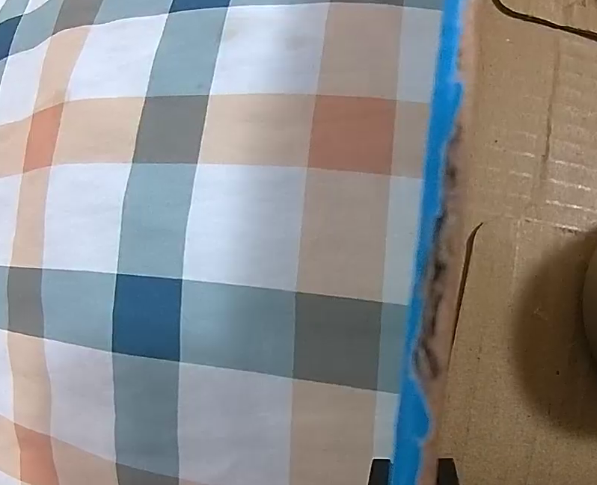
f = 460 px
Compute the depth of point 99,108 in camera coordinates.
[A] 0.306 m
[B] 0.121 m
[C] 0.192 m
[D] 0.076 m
[C] 0.192 m
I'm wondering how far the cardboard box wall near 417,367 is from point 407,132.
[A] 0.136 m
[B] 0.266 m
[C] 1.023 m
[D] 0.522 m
[A] 0.136 m
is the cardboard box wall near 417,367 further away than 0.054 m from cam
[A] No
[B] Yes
[A] No
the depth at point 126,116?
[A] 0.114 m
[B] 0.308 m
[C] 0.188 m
[C] 0.188 m
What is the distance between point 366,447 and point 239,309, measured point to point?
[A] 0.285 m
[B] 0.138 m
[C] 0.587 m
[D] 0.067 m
[D] 0.067 m
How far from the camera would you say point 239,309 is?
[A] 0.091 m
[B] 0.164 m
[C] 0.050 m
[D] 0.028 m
[B] 0.164 m
